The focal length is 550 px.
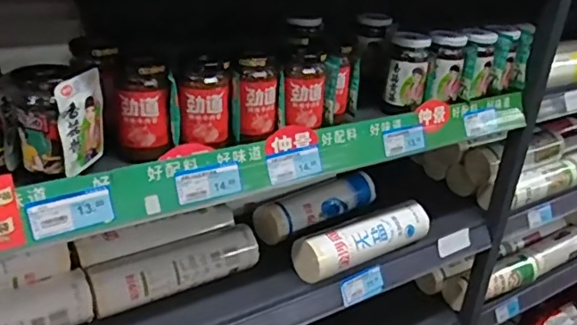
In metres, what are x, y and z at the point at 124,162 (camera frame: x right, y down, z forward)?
(-0.188, -0.001, 0.641)

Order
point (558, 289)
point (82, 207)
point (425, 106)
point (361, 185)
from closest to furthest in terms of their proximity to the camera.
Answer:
point (82, 207) → point (425, 106) → point (361, 185) → point (558, 289)

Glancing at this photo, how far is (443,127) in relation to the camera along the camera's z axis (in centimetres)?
82.0

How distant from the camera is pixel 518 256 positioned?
126.0 centimetres

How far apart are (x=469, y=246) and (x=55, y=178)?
0.74 m

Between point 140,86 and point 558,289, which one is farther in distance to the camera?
point 558,289

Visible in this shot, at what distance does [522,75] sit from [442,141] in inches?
8.56

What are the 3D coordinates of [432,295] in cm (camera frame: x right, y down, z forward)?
(31.6, 29.1, 121.5)

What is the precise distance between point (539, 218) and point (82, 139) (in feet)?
3.08

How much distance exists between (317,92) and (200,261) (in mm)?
301

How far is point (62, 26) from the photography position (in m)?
0.76

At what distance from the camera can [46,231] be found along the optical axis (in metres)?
0.55

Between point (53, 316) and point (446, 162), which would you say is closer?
point (53, 316)

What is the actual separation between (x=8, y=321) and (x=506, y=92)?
79.0cm

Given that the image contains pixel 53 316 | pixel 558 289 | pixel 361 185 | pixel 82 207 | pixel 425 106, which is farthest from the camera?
pixel 558 289

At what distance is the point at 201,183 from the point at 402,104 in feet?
1.11

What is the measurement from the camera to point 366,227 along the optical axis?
87.4cm

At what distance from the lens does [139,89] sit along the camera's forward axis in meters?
0.59

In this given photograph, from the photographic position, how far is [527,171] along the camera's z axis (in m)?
1.09

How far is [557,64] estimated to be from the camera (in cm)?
95.7

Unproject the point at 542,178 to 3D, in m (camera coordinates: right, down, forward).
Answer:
(0.514, 0.032, 1.108)

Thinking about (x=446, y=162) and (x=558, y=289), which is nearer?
(x=446, y=162)

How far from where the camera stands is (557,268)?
134.8cm
